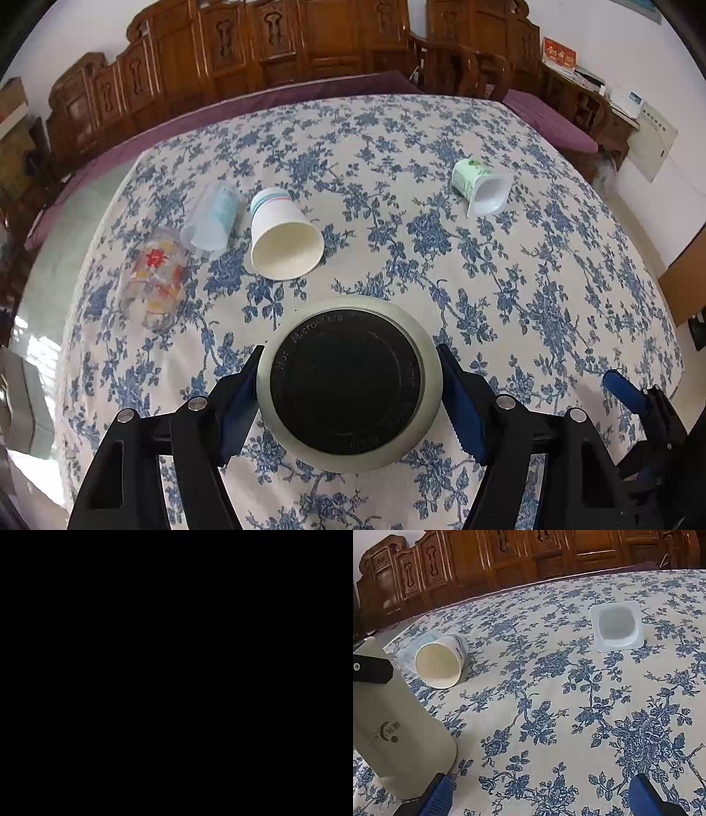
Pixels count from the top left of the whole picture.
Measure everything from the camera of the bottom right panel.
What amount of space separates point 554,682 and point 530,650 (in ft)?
0.34

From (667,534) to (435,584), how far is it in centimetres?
134.0

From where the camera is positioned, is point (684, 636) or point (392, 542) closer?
point (684, 636)

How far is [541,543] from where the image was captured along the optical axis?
1294 millimetres

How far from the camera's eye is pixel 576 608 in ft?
1.66

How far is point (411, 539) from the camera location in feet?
5.04

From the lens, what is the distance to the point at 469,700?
1.074ft

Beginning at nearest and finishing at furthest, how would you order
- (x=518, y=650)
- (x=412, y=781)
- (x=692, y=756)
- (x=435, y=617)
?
(x=692, y=756) → (x=412, y=781) → (x=518, y=650) → (x=435, y=617)

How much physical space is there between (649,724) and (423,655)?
0.30 meters

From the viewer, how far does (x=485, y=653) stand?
436 millimetres

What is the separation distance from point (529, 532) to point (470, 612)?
84.9cm

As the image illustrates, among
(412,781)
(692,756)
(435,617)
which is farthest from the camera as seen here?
(435,617)

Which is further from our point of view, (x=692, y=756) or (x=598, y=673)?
(x=598, y=673)

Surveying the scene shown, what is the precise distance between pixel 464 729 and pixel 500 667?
0.12 m

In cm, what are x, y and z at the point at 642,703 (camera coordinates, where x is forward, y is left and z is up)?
(23.7, -10.8, -2.7)

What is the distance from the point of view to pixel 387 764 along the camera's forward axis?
0.628 feet

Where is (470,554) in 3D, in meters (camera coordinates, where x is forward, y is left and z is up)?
(1.431, 0.346, 0.709)

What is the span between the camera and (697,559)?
63.3cm

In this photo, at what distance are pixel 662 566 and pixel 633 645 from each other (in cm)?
94.9

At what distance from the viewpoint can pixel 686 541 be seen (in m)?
0.64

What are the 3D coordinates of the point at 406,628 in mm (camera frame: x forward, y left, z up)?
(844, 425, 164)

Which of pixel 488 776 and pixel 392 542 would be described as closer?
pixel 488 776

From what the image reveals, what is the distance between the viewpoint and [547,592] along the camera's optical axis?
0.65 metres
